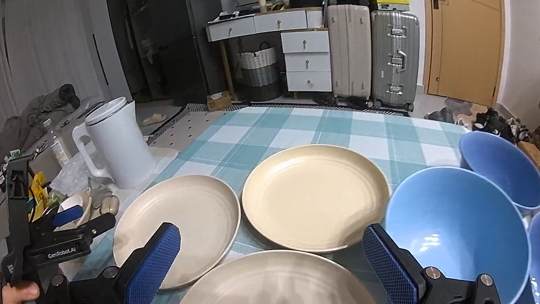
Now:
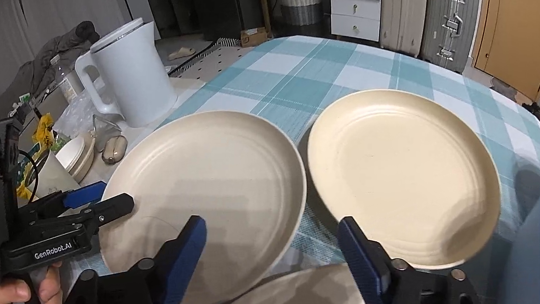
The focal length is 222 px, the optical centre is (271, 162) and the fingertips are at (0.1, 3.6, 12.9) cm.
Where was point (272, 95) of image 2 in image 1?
[225, 160]
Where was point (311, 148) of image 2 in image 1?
[245, 194]
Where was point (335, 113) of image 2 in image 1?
[264, 169]
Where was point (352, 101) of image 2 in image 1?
[276, 159]
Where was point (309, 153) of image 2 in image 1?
[244, 197]
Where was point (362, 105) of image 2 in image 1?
[285, 160]
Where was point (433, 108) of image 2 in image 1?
[341, 152]
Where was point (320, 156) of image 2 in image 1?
[252, 198]
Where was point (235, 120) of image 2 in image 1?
[200, 180]
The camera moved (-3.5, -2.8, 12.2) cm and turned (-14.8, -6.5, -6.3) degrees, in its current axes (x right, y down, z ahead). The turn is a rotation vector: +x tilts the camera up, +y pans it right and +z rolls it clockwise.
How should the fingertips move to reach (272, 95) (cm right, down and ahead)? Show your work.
Match in image 1: (225, 160)
Lens distortion: too large to triangulate
Depth by eye ≈ 26.9 cm
Right of the camera ≈ 0.2 cm
Down from the camera ≈ -8.4 cm
Offset = (right, down, depth) − fingertips = (0.2, -8.4, 26.9) − (0.1, 3.6, 12.9) = (0.1, -12.0, 14.0) cm
Between the fingers? no
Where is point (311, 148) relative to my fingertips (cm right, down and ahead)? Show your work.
Match in image 1: (245, 194)
Lens distortion: small
With the camera's turn undone = (245, 194) rotated by (14.8, 6.5, 6.3) degrees = (270, 135)
Disparity in x = 270 − 311 = -41 px
Pixels from centre = 270 − 271 = -1 px
Depth = (focal length × move right − pixels from centre × move ahead) ÷ disparity = (222 × (-3.5) − (-1) × 12.2) ÷ (-41) = (-777 − (-12.2)) ÷ (-41) = -764.8 ÷ (-41) = 18.7 cm
Right of the camera = (x − centre x) × depth ÷ focal length = (311 − 271) × 18.7 ÷ 222 = 3.4 cm
Down from the camera = (y − centre y) × depth ÷ focal length = (148 − 162) × 18.7 ÷ 222 = -1.2 cm
Offset = (right, down, depth) − fingertips = (3.4, -1.2, 18.7) − (0.1, 3.6, 12.9) = (3.3, -4.8, 5.8) cm
Between the fingers? no
